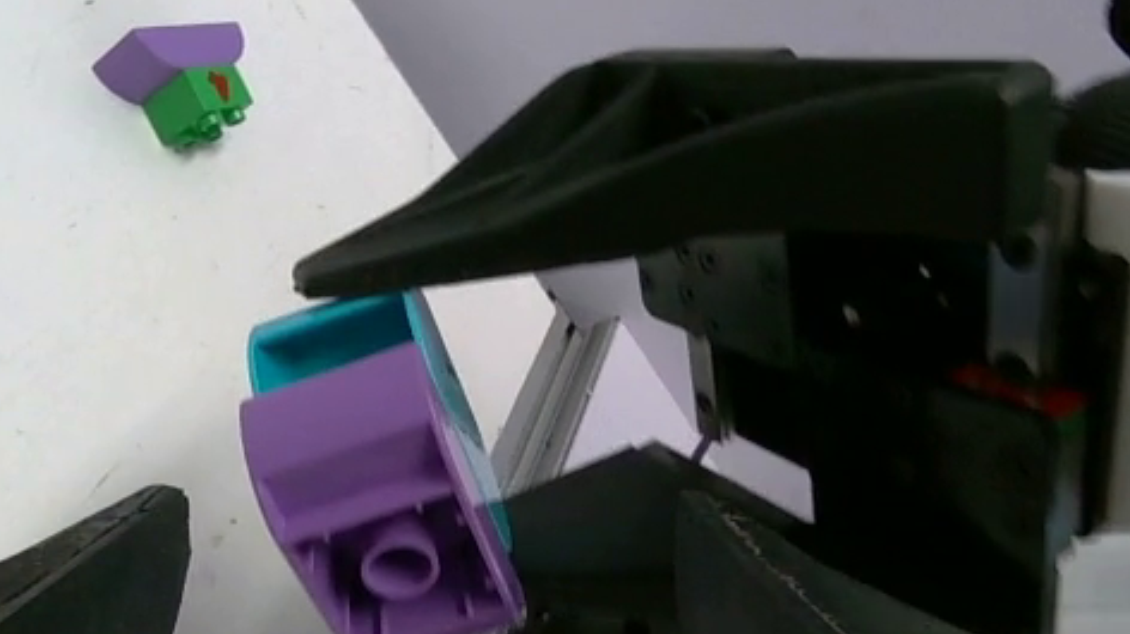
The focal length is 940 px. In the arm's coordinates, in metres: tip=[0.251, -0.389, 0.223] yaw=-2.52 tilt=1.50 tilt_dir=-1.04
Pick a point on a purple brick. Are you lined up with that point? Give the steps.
Purple brick: at (379, 522)
Where the gripper would land if lowered vertically: (356, 533)
Gap right in the image ~ 0.010 m
Gap up in the image ~ 0.007 m
Image right, in the arm's axes = (cos(yaw), sin(yaw)) = (cos(-2.52), sin(-2.52)) = (-0.813, -0.582)
Image up, in the arm's axes = (-sin(yaw), cos(yaw)) = (0.582, -0.813)
Move = gap right * image right + gap up * image up = 0.010 * (-0.813, -0.582) + 0.007 * (0.582, -0.813) = (-0.004, -0.012) m
New position = tip + move = (0.251, -0.389) + (-0.004, -0.012) = (0.247, -0.401) m
Length of the move = sqrt((-0.004)**2 + (-0.012)**2) = 0.013 m
Lined up (within 0.02 m)? 0.013 < 0.02, so yes
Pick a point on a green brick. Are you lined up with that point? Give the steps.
Green brick: at (187, 111)
Where the gripper would land if lowered vertically: (356, 533)
Gap right in the image ~ 0.031 m (as if seen from straight overhead; perspective puts the point's pixel left of the landing spot)
Gap up in the image ~ 0.250 m
Image right, in the arm's axes = (cos(yaw), sin(yaw)) = (cos(-2.52), sin(-2.52)) = (-0.813, -0.582)
Image up, in the arm's axes = (-sin(yaw), cos(yaw)) = (0.582, -0.813)
Move = gap right * image right + gap up * image up = 0.031 * (-0.813, -0.582) + 0.250 * (0.582, -0.813) = (0.120, -0.221) m
New position = tip + move = (0.251, -0.389) + (0.120, -0.221) = (0.371, -0.610) m
Length of the move = sqrt(0.120**2 + (-0.221)**2) = 0.251 m
Lined up (within 0.02 m)? 0.251 >= 0.02, so no
